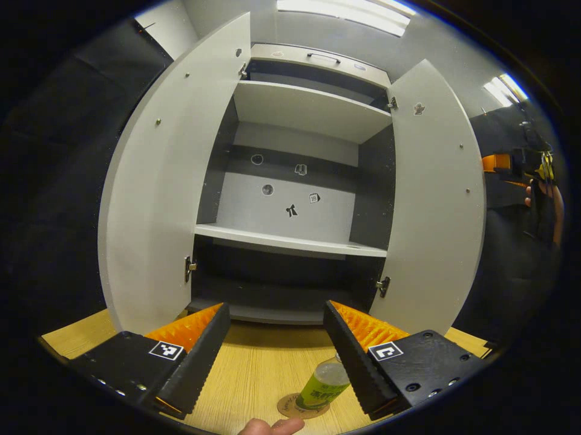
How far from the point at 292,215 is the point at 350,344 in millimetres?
608

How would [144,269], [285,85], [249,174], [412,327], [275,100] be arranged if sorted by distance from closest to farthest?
[144,269], [412,327], [285,85], [275,100], [249,174]

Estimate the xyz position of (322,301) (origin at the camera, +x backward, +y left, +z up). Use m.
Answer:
(-0.523, -0.097, -0.281)

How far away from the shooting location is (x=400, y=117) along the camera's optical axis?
1.338ft

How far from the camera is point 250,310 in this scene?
41.0 centimetres

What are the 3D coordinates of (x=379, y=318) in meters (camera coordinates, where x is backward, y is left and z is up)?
(-0.389, -0.224, -0.284)

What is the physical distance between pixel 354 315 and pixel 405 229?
0.35 metres

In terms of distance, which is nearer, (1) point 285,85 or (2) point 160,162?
(2) point 160,162

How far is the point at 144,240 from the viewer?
0.17m

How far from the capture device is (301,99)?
1.519 ft

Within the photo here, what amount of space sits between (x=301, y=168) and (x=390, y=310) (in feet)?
1.88

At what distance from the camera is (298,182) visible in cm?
67.7

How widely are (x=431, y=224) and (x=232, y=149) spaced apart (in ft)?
2.12

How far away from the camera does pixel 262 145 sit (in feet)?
2.13

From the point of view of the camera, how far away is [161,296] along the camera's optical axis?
21.4 cm

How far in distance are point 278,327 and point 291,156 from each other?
64.8 centimetres

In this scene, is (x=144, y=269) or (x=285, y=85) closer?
(x=144, y=269)

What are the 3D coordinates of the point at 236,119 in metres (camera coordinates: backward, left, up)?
(-0.581, 0.183, 0.385)

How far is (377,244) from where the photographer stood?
512mm

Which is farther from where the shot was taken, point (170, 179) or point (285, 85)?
point (285, 85)

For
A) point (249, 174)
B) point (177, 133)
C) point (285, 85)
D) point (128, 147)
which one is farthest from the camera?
point (249, 174)

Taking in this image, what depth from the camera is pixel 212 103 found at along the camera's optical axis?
0.28 m

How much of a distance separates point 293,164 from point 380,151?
30.4 cm
